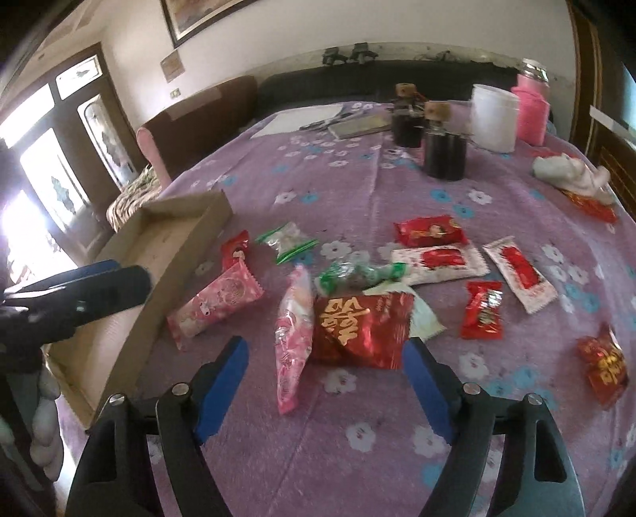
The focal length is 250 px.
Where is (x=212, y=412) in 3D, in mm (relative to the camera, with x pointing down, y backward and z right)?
(46, -66, -37)

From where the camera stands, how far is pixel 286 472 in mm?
108

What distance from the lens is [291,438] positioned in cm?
12.2

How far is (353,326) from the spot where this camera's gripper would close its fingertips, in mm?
21

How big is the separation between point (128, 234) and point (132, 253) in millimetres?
47

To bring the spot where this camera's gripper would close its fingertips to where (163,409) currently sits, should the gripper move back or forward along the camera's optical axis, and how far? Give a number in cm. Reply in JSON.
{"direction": "back", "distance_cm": 7.3}

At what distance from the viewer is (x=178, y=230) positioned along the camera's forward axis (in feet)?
0.947

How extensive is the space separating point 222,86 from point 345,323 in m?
1.784

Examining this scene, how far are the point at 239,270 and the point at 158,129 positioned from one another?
131.0 centimetres

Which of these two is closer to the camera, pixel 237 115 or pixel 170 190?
pixel 170 190

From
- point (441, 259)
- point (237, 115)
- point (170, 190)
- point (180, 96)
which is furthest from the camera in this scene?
point (180, 96)

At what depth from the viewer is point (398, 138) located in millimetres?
325

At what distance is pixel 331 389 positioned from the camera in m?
0.140

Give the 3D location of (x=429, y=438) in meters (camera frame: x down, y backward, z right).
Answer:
(0.094, -0.108, 0.061)

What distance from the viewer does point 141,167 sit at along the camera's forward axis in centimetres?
230.3

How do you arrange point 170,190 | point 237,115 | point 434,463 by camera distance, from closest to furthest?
1. point 434,463
2. point 170,190
3. point 237,115

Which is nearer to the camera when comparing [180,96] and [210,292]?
[210,292]

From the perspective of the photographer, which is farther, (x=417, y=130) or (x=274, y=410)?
(x=417, y=130)

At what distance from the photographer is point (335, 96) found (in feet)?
3.801

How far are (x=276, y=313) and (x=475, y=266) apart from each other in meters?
0.162

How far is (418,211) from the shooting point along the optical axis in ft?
0.736

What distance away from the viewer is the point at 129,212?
5.120 ft

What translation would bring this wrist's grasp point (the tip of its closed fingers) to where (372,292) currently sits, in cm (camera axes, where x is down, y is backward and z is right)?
(-2.4, -3.5, 3.2)

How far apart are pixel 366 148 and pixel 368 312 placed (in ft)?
0.954

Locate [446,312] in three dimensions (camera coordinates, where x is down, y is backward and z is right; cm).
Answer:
(2.7, -15.6, 8.6)

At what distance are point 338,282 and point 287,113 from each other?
1.966ft

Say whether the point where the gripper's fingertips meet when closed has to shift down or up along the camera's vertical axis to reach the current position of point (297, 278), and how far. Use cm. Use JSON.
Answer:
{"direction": "up", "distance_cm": 3.3}
